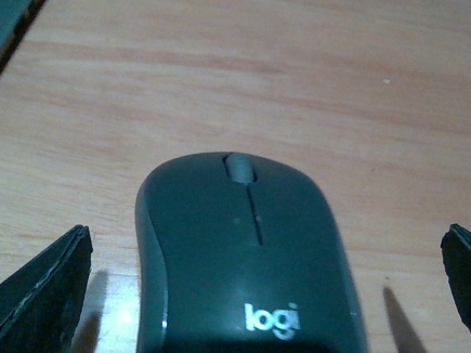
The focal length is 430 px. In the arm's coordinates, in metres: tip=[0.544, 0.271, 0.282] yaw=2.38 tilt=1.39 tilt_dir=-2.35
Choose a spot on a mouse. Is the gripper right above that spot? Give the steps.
Mouse: pixel (249, 283)
Going straight down, the gripper lands at: (260, 247)
Error right in the picture: about -0.002 m
Error up in the picture: about -0.009 m
Picture right, in the arm's axes = (cos(yaw), sin(yaw)) = (cos(2.38), sin(2.38)) = (-0.724, 0.690)
Picture up, in the arm's axes = (-sin(yaw), cos(yaw)) = (-0.690, -0.724)
Move = error right * picture right + error up * picture up = -0.002 * (-0.724, 0.690) + (-0.009) * (-0.690, -0.724) = (0.008, 0.005) m
New position = tip + move = (0.544, 0.271) + (0.008, 0.005) = (0.552, 0.276) m
Distance to move = sqrt(0.008^2 + 0.005^2) = 0.009 m
Lined up (within 0.02 m)? 0.009 < 0.02, so yes
